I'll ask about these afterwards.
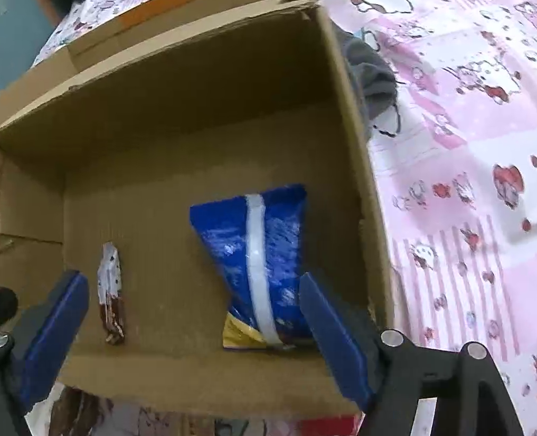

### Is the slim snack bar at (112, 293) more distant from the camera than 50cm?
Nope

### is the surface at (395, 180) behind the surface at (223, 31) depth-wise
Yep

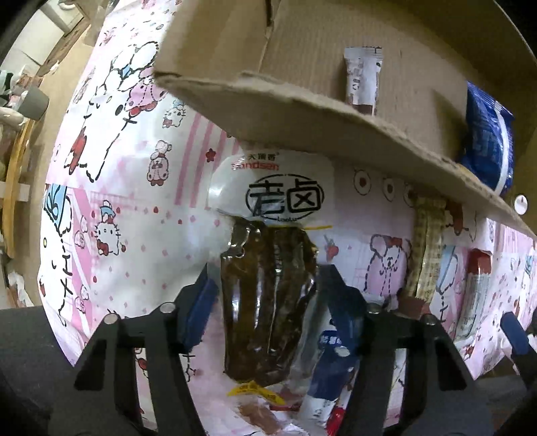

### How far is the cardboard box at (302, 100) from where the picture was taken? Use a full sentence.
The distance between the lens and the cardboard box at (302, 100) is 3.2cm.

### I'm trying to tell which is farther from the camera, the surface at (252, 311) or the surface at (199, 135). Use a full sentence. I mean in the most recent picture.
Depth comparison of the surface at (252, 311) and the surface at (199, 135): the farther is the surface at (199, 135).

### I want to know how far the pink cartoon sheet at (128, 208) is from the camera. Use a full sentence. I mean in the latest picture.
The pink cartoon sheet at (128, 208) sits 11.1cm from the camera.

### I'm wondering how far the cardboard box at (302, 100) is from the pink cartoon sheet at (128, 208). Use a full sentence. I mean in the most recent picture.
The real-world distance between the pink cartoon sheet at (128, 208) and the cardboard box at (302, 100) is approximately 12.7cm.

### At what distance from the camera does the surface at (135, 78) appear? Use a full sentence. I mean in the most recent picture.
The range from the camera to the surface at (135, 78) is 11.7cm.

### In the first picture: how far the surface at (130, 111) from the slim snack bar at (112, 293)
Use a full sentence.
The distance from the surface at (130, 111) to the slim snack bar at (112, 293) is 14.7cm.

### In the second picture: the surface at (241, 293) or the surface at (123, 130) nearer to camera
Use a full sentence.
Between the surface at (123, 130) and the surface at (241, 293), the nearer to the camera turns out to be the surface at (241, 293).

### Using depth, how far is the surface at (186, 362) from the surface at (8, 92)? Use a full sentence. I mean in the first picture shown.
In the real scene, the surface at (186, 362) and the surface at (8, 92) are separated by 29.3cm, point to point.

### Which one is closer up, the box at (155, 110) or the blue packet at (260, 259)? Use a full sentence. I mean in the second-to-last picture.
Looking at the box at (155, 110) and the blue packet at (260, 259), the camera sits closer to the blue packet.

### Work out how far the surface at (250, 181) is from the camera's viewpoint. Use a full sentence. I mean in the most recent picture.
The z-distance from the camera to the surface at (250, 181) is 11.6cm.

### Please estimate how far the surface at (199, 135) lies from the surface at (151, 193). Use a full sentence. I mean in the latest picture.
Measured point to point, the surface at (199, 135) and the surface at (151, 193) are 4.7cm apart.

